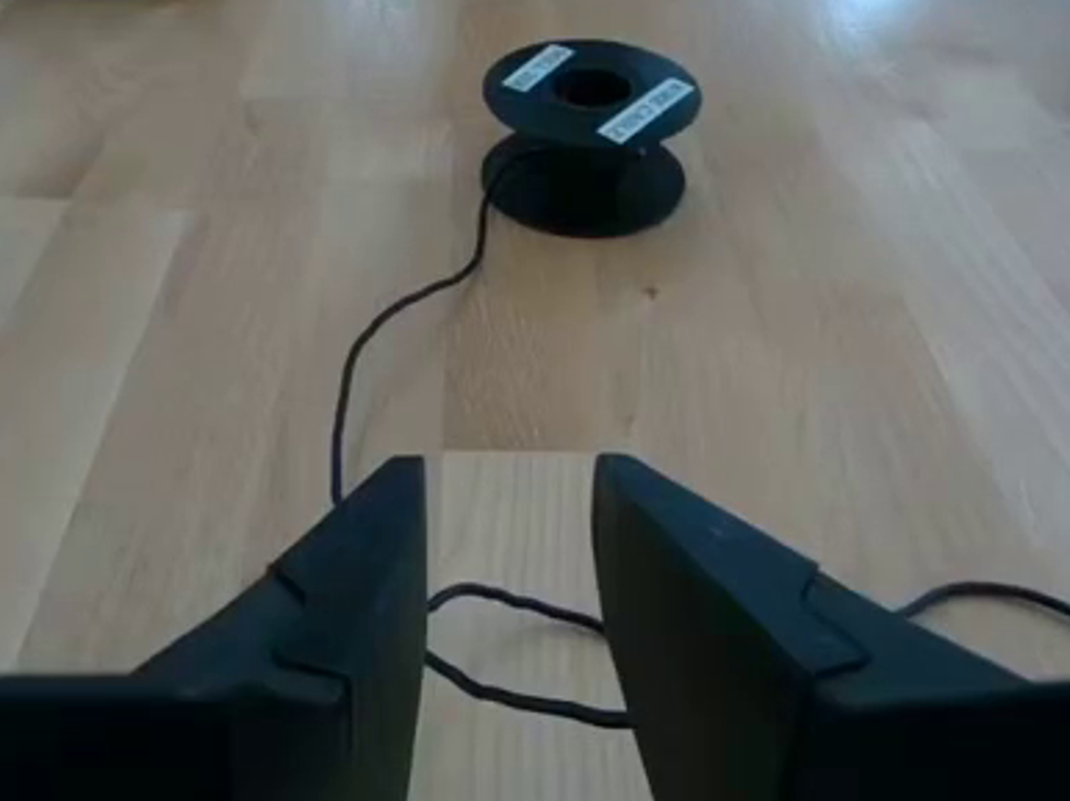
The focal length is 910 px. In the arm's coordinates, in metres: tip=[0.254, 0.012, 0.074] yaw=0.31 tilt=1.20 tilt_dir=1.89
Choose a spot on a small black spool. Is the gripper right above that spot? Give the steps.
Small black spool: at (591, 184)
Spot straight below the gripper: (490, 789)
Offset right in the picture ≈ 0.041 m
Offset up in the picture ≈ 0.185 m
Picture right, in the arm's axes = (cos(yaw), sin(yaw)) = (cos(0.31), sin(0.31)) = (0.952, 0.305)
Picture up, in the arm's axes = (-sin(yaw), cos(yaw)) = (-0.305, 0.952)
Move = offset right × picture right + offset up × picture up = 0.041 × (0.952, 0.305) + 0.185 × (-0.305, 0.952) = (-0.017, 0.189) m
New position = tip + move = (0.254, 0.012) + (-0.017, 0.189) = (0.237, 0.201) m
Distance to move = √((-0.017)² + 0.189²) = 0.190 m
Lined up (within 0.02 m)? 0.190 ≥ 0.02, so no
